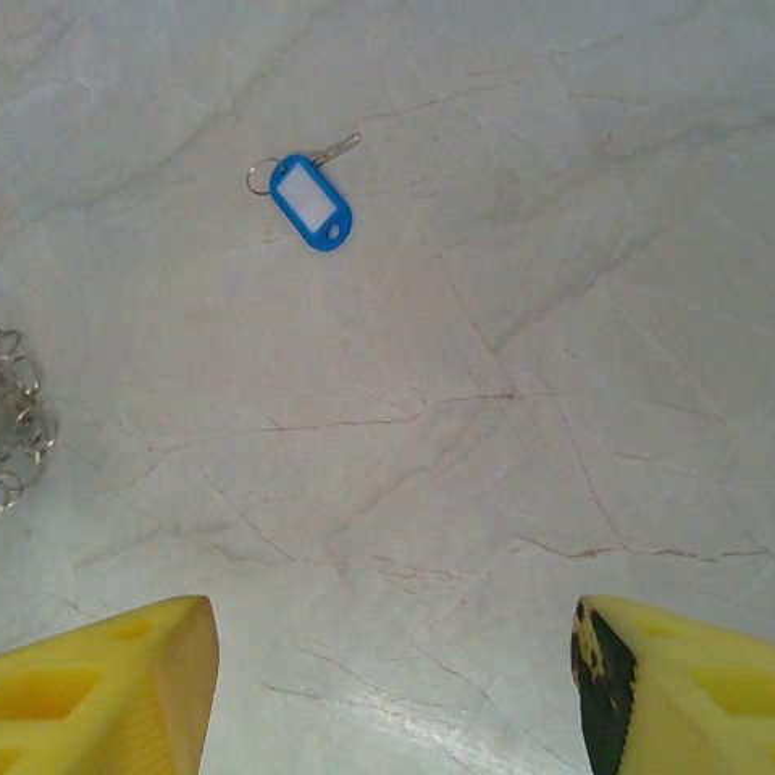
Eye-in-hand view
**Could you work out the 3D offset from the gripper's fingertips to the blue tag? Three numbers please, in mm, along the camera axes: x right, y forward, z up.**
-31, 164, 111

